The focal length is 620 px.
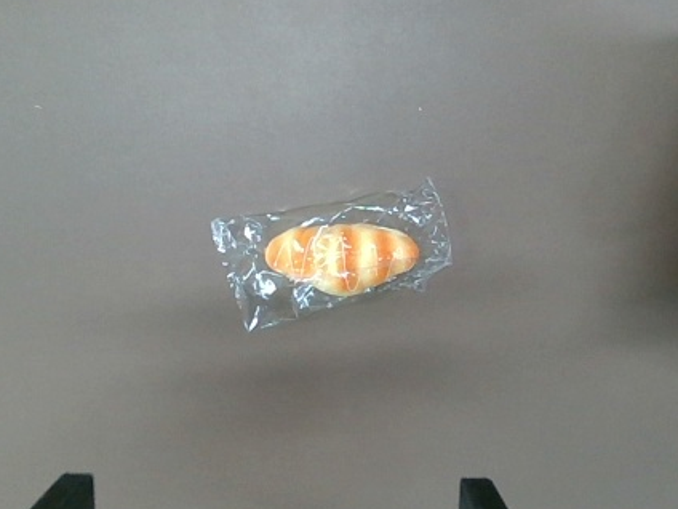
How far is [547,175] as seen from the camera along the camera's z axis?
554 millimetres

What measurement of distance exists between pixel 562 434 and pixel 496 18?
0.380m

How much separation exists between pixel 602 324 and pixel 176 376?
391 mm

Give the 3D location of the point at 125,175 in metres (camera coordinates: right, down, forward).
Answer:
(-0.185, -0.068, 0.530)

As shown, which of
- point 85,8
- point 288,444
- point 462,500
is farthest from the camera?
point 288,444

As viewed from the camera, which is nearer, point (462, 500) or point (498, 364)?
point (462, 500)

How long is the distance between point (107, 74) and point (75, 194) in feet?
0.348

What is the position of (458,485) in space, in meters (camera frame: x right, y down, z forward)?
(0.112, 0.217, 0.584)

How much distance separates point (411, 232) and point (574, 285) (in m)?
0.159

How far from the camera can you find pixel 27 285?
1.764 feet

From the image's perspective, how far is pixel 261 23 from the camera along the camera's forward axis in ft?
1.705

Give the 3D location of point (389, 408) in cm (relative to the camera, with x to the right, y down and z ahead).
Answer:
(4.6, 14.2, 57.1)

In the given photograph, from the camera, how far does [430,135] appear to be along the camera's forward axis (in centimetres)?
54.2

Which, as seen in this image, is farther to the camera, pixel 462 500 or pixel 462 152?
pixel 462 152

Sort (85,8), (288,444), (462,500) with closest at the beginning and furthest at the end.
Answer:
(462,500), (85,8), (288,444)

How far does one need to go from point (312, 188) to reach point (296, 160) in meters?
0.027

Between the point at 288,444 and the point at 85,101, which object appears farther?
the point at 288,444

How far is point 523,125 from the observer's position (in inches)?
21.52

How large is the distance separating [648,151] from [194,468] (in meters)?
0.500

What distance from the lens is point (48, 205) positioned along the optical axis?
53.0cm

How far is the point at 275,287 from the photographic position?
0.540 metres

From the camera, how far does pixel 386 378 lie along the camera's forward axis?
0.566 m

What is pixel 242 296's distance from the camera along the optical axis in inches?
21.38
